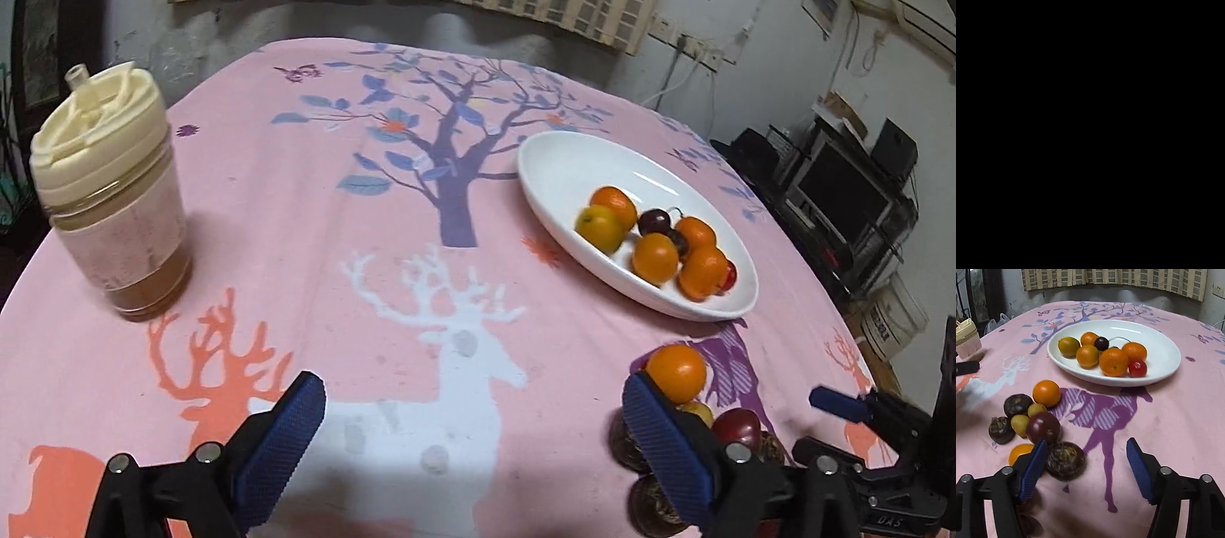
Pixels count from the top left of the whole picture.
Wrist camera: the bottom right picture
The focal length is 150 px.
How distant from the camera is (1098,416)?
187mm

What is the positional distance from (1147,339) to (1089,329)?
14.2cm

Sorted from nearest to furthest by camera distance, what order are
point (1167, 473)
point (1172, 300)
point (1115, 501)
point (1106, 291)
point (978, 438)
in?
point (1167, 473), point (1115, 501), point (978, 438), point (1172, 300), point (1106, 291)

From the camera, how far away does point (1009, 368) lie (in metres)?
0.280

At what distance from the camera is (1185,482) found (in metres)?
0.066

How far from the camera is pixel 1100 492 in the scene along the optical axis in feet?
0.422

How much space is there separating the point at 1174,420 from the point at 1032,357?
28.9cm

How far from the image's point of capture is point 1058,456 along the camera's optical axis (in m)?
0.135

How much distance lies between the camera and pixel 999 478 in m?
0.063

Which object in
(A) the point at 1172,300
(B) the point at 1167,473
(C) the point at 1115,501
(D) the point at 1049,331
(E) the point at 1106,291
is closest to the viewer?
(B) the point at 1167,473

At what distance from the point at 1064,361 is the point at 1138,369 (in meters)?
0.129

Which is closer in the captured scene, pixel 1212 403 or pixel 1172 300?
pixel 1212 403

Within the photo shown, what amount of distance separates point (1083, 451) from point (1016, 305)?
5.572ft

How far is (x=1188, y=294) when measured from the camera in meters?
0.597

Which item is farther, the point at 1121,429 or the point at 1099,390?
the point at 1099,390

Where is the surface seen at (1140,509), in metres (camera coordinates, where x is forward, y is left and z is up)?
(0.112, -0.047, -0.099)

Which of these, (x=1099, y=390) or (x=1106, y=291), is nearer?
(x=1099, y=390)

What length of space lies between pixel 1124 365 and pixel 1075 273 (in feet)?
3.029

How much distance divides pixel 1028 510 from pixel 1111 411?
0.152 m

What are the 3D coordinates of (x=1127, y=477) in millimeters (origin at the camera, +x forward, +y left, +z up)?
(137, -37, -74)

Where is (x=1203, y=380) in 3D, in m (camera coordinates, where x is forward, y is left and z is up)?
(0.224, -0.209, 0.043)

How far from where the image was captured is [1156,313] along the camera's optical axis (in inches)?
19.88

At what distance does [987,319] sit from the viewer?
1.190m
